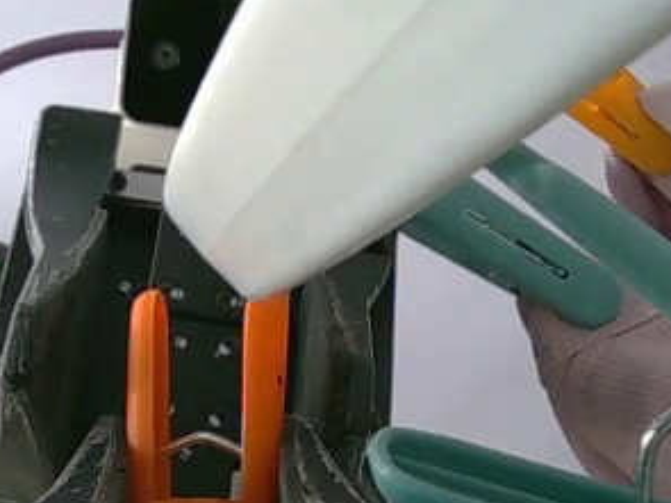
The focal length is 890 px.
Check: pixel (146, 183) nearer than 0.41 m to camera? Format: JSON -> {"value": true}
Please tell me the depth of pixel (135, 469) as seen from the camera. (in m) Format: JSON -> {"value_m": 0.115}
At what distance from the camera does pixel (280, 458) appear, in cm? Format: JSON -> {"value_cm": 12.3}
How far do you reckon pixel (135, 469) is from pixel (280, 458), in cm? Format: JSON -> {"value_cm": 2.0}
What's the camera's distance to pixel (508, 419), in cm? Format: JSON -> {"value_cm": 63.1}
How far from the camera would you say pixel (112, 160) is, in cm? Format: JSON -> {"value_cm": 22.1}
